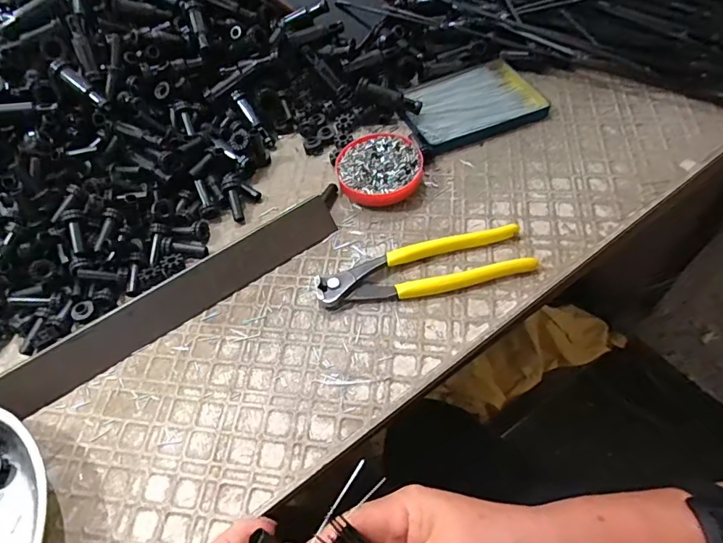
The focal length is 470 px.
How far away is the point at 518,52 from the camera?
1.744 ft

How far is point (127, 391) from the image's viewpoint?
34.0cm

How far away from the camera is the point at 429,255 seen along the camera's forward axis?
0.394 meters

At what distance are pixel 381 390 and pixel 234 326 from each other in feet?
0.414

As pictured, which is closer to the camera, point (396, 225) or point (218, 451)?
point (218, 451)

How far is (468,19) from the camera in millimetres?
546

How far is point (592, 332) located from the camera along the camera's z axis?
1.009 m

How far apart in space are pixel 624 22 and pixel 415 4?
0.762ft

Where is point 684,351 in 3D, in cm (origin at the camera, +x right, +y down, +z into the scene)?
(71.9, 18.0, 110.8)

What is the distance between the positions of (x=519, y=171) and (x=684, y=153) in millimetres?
146

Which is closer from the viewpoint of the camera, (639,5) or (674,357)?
(639,5)

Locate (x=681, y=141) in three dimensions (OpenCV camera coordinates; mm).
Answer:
(294, -120, 458)

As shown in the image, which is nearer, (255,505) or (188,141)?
(255,505)

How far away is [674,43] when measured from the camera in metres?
0.510

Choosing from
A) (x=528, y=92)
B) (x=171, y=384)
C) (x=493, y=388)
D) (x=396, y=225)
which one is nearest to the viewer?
(x=171, y=384)

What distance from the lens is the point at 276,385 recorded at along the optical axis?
0.334 m

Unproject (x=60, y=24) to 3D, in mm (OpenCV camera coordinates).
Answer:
(-305, -250, 457)

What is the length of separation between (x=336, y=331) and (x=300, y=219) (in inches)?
4.24

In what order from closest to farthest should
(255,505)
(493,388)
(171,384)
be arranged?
(255,505) → (171,384) → (493,388)

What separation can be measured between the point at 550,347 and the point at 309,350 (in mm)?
760

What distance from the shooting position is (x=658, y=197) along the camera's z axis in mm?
411

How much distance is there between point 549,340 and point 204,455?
818 mm

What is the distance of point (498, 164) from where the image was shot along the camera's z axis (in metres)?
0.452
